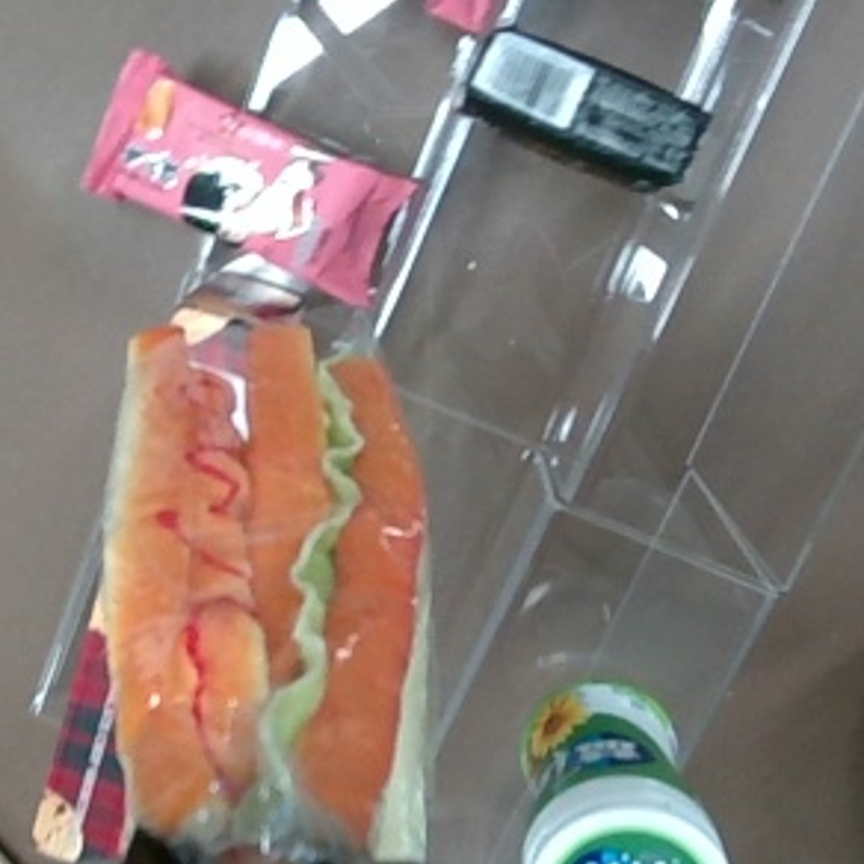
**The small black packet at (587, 113), length end to end (centimetres)?**
7.1 centimetres

**Does the small black packet at (587, 113) measure wider than 1 centimetre across? Reply YES or NO.**
YES

**In this picture, how far from the camera is the small black packet at (587, 113) (centimetres)?**
34.2 centimetres

